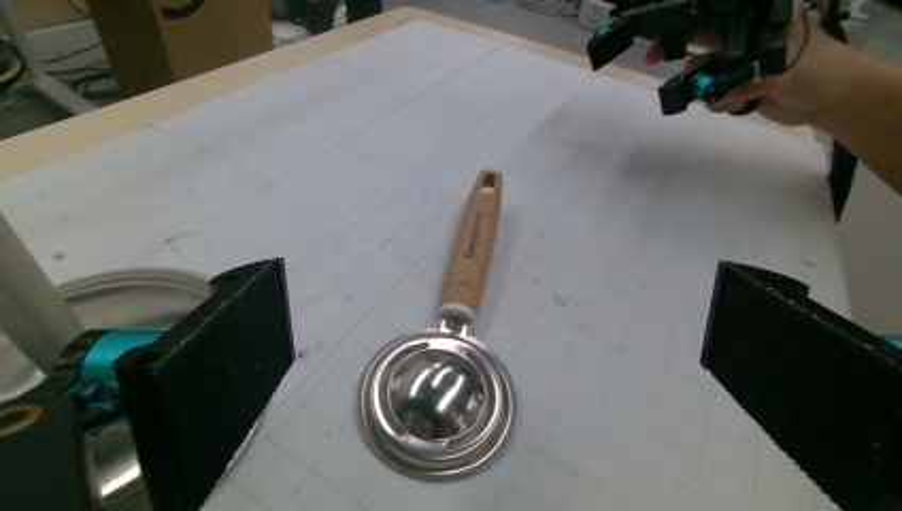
1. Teleop here, how wide is the handle at column 475, row 243 so I can set the jaws, in cm? A rough figure will do.
2 centimetres
